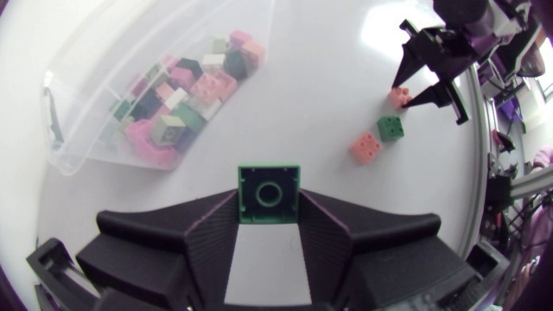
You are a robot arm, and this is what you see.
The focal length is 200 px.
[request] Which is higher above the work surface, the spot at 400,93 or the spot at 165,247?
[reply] spot at 165,247
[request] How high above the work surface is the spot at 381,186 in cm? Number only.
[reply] 0.0
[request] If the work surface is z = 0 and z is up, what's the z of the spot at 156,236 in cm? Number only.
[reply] 19.7
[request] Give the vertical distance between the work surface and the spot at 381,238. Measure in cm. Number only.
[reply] 19.4
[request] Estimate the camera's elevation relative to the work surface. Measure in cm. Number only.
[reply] 23.9
